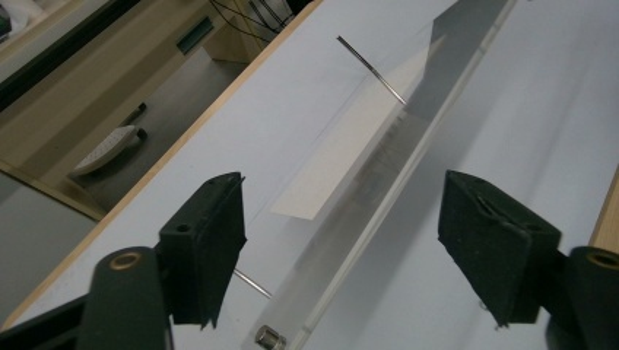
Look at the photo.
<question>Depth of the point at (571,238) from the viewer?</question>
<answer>Its depth is about 0.236 m.</answer>
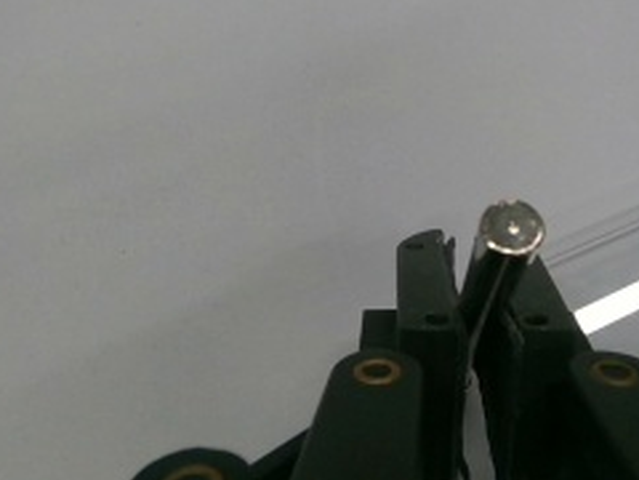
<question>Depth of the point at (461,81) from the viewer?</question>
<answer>Its depth is about 0.149 m.</answer>
